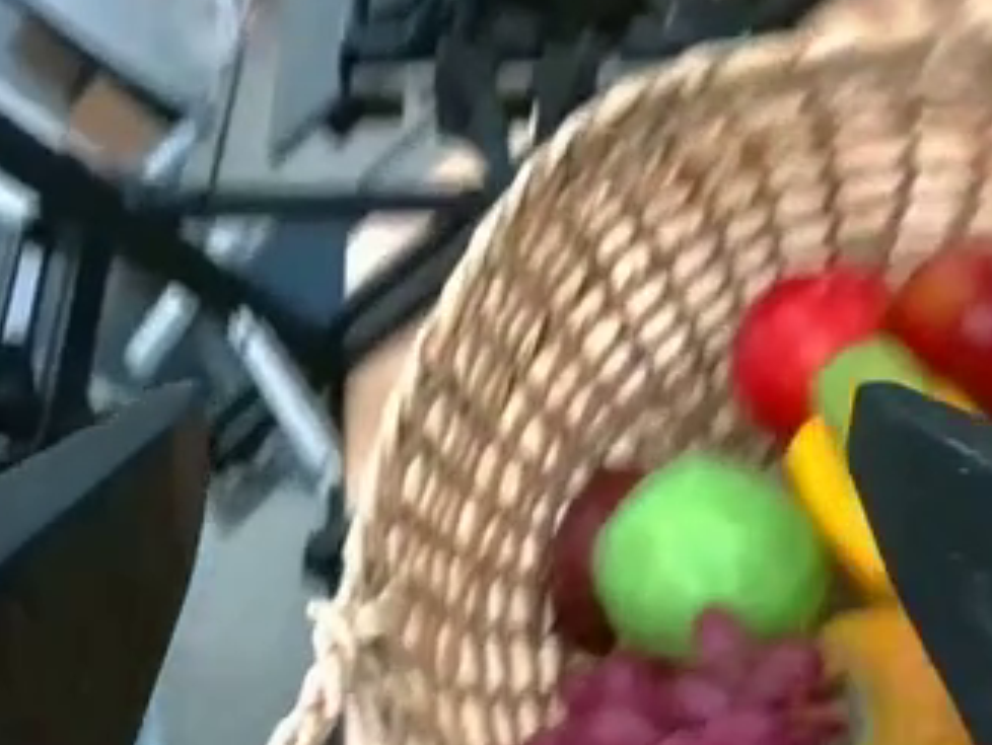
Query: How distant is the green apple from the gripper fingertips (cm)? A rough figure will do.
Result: 25
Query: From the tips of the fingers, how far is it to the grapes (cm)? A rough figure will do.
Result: 23
